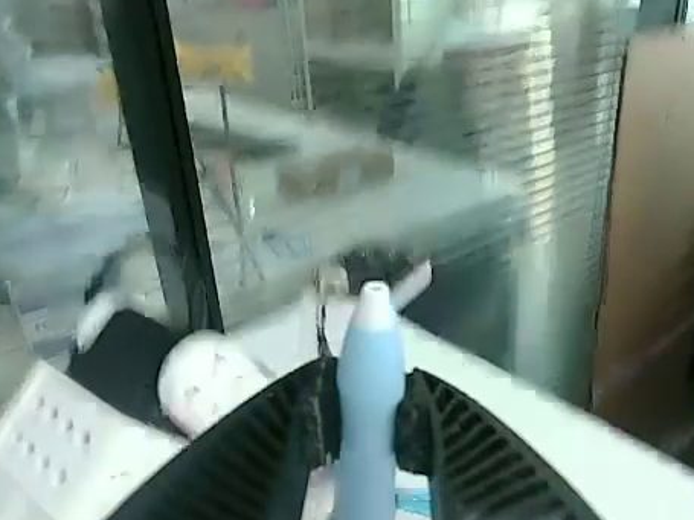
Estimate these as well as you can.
1. Which has the larger depth value, the light blue pen at (362, 449) or the surface at (6, 90)?
It's the surface at (6, 90).
2. Which has the larger depth value, the surface at (374, 40) or the surface at (109, 81)?
It's the surface at (374, 40).
3. Which has the larger depth value, the surface at (436, 6) or the surface at (533, 507)?
It's the surface at (436, 6).
4. What is the depth value of the surface at (417, 147), in millimetres?
1008 millimetres or so.
5. Tell me how far into the scene the surface at (430, 3) sits, measured from the camera. I need it in millimetres.
Roughly 942 millimetres.
6. How far is the light blue pen at (362, 449) to the surface at (430, 3), in millimetres?
The distance is about 906 millimetres.
